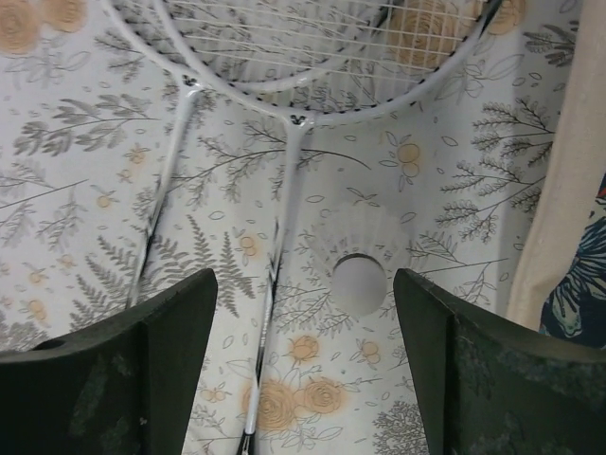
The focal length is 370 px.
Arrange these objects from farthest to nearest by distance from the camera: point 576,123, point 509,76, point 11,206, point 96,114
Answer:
1. point 11,206
2. point 96,114
3. point 509,76
4. point 576,123

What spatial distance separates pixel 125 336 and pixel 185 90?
0.178m

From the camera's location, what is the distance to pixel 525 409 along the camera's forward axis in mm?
61

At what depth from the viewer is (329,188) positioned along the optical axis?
0.232m

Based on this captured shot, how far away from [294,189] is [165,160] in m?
0.089

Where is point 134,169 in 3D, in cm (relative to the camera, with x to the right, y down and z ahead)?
(-11.6, -4.2, 24.8)

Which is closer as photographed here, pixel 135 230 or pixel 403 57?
pixel 403 57

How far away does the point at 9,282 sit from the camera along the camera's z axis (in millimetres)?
283

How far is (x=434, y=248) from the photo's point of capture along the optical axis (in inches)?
9.06

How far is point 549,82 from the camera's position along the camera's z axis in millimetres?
201

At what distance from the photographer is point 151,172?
247mm

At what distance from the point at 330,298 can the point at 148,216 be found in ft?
0.448

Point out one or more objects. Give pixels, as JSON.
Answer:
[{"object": "white shuttlecock", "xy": [360, 275]}]

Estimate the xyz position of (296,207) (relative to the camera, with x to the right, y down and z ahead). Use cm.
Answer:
(-0.6, -1.6, 23.7)

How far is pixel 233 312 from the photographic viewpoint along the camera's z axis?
0.260 m

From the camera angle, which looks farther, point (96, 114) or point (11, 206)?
point (11, 206)

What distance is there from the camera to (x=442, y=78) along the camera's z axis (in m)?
0.205

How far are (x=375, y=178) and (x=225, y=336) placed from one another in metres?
0.151
